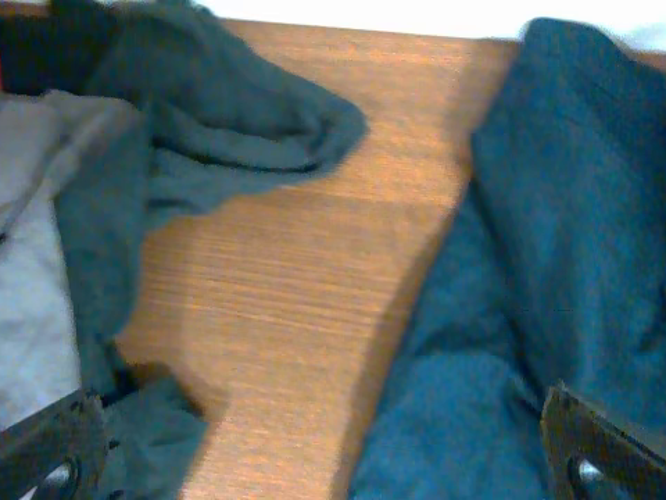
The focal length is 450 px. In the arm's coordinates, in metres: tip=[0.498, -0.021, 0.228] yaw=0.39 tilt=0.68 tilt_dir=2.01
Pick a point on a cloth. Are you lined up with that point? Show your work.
Cloth: at (595, 289)
Spot straight below the gripper: (336, 371)
Error right in the picture ≈ 0.176 m
Error up in the picture ≈ 0.056 m
Picture right, in the arm's axes = (cos(yaw), sin(yaw)) = (cos(0.39), sin(0.39)) = (0.925, 0.380)
Picture up, in the arm's axes = (-sin(yaw), cos(yaw)) = (-0.380, 0.925)
Move = error right × picture right + error up × picture up = 0.176 × (0.925, 0.380) + 0.056 × (-0.380, 0.925) = (0.142, 0.119) m
New position = tip + move = (0.498, -0.021) + (0.142, 0.119) = (0.640, 0.098) m
Distance to move = √(0.142² + 0.119²) = 0.185 m
Lined up (within 0.02 m)? 0.185 ≥ 0.02, so no
